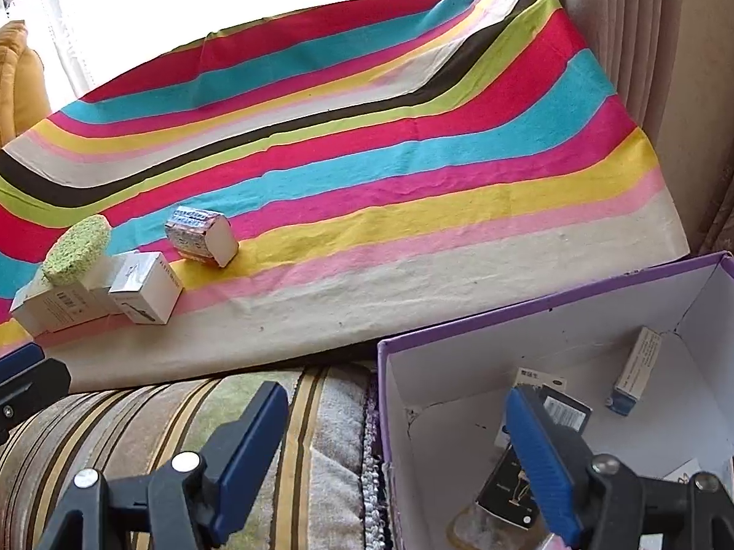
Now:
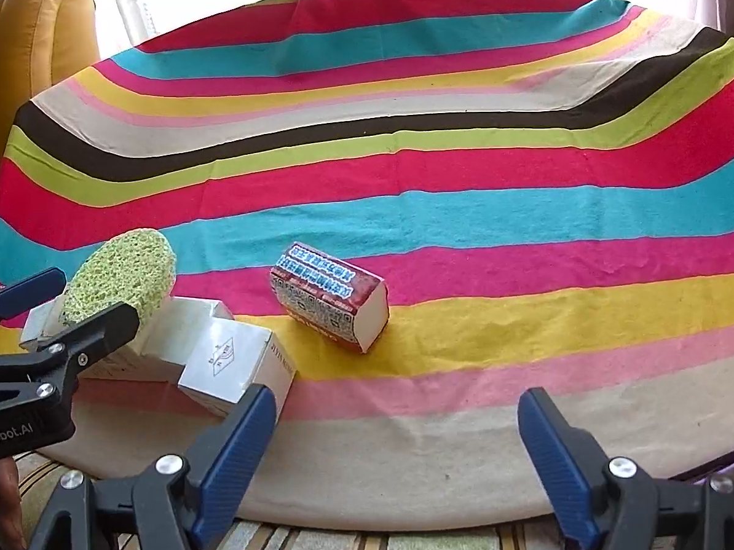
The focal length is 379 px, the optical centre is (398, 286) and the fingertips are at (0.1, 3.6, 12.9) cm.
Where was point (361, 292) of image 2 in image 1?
[210, 222]
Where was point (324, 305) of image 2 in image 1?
[190, 235]
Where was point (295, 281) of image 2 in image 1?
[176, 225]
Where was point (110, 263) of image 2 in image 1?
[71, 238]
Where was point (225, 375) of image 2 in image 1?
[132, 279]
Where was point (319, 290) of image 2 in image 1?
[187, 226]
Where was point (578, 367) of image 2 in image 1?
[362, 253]
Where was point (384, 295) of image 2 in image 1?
[227, 225]
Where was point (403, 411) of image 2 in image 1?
[239, 295]
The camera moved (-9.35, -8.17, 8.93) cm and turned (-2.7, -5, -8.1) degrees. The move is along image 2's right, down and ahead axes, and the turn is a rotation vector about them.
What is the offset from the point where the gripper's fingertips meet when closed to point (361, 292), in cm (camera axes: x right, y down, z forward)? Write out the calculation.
Match in image 1: (210, 222)
Lens distortion: too large to triangulate
Depth ≈ 17.6 cm
Right of the camera = (x - centre x) · depth / focal length = (361 - 398) · 17.6 / 379 = -1.7 cm
Down from the camera = (y - centre y) · depth / focal length = (292 - 286) · 17.6 / 379 = 0.3 cm
Offset = (right, down, depth) - fingertips = (-1.7, 0.3, 17.6) - (0.1, 3.6, 12.9) = (-1.8, -3.3, 4.7) cm
Between the fingers? no
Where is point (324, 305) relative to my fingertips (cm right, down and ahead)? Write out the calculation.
Match in image 1: (190, 235)
Lens distortion: too large to triangulate
Depth ≈ 17.6 cm
Right of the camera = (x - centre x) · depth / focal length = (324 - 398) · 17.6 / 379 = -3.4 cm
Down from the camera = (y - centre y) · depth / focal length = (305 - 286) · 17.6 / 379 = 0.9 cm
Offset = (right, down, depth) - fingertips = (-3.4, 0.9, 17.6) - (0.1, 3.6, 12.9) = (-3.5, -2.7, 4.7) cm
Between the fingers? no
